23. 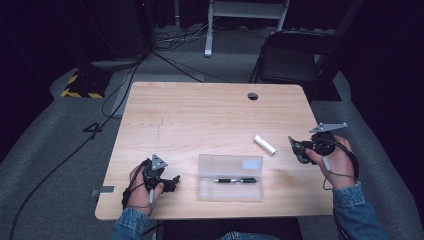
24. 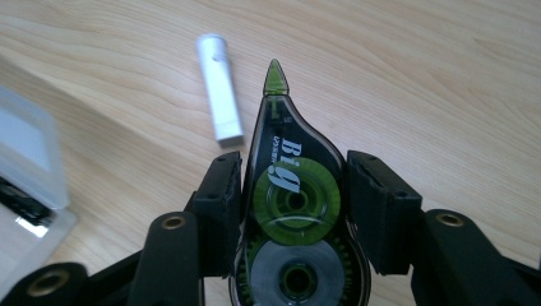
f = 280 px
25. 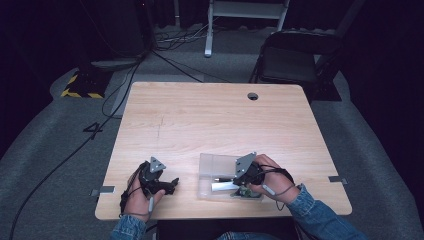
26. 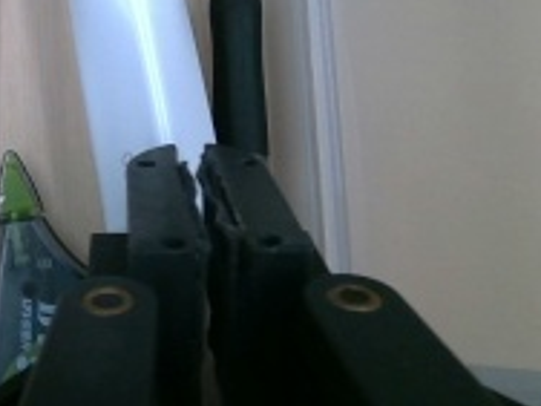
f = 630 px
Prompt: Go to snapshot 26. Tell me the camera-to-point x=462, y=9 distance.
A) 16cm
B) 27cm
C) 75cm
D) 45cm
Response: A) 16cm

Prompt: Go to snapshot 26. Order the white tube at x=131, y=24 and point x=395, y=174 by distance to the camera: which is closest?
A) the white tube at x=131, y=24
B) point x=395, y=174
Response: A) the white tube at x=131, y=24

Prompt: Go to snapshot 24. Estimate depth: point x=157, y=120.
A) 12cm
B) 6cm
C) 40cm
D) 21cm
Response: D) 21cm

